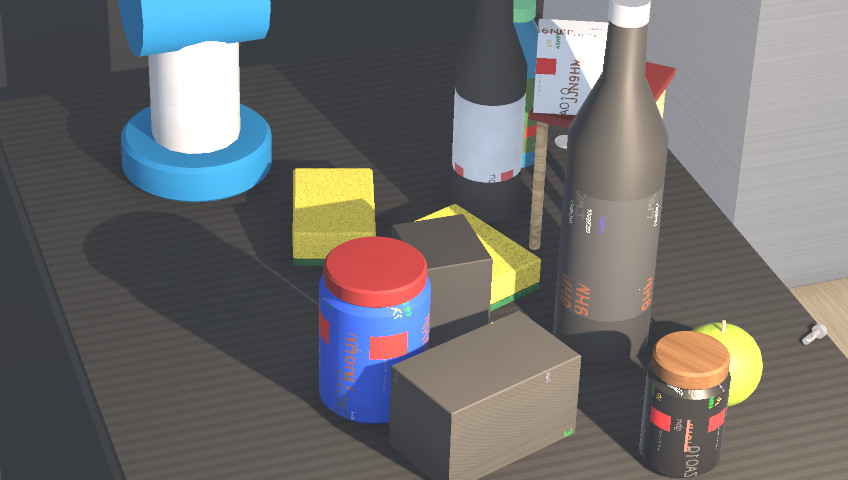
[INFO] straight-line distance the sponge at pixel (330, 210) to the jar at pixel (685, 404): 1.3 feet
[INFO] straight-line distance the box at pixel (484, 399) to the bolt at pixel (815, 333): 1.1 feet
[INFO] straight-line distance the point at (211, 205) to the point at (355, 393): 1.1 feet
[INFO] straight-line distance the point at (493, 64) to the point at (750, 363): 1.1 feet
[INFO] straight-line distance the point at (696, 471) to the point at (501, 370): 0.5 feet
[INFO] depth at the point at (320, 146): 6.5 feet
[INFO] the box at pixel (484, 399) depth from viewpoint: 5.1 feet
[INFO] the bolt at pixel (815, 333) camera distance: 5.8 feet
